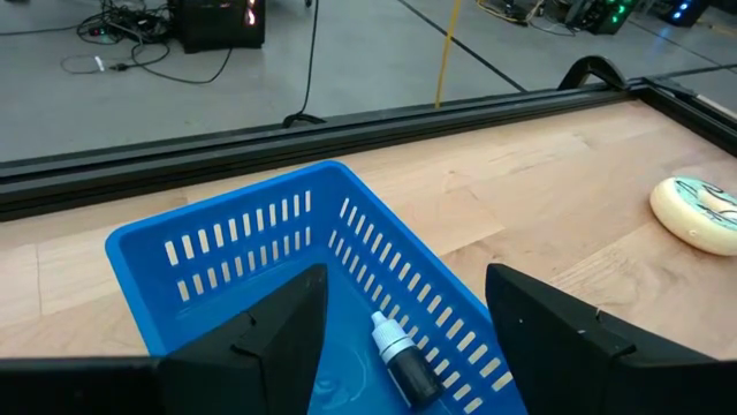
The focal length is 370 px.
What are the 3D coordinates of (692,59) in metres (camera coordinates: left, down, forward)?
(-3.308, -1.565, 3.807)

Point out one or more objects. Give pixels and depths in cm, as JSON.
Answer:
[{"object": "blue basket", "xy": [255, 236], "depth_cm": 19.1}]

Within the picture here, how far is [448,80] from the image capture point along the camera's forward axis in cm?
240.3

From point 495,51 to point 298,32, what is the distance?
1553 mm

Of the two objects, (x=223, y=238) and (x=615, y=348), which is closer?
(x=615, y=348)

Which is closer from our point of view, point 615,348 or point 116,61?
point 615,348

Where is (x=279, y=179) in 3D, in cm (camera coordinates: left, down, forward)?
(4.5, -1.6, 18.3)

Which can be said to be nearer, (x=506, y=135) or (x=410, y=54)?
(x=506, y=135)

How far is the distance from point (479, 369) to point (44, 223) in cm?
23.9

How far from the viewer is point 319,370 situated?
180 millimetres

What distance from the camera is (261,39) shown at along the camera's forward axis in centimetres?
214.6

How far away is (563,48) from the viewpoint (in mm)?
3322

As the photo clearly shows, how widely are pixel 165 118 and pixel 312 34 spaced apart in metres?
1.251

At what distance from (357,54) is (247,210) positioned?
242.1 centimetres

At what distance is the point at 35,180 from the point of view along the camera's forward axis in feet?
0.659

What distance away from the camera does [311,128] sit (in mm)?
284

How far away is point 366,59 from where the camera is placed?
92.79 inches

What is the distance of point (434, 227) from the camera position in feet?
0.869
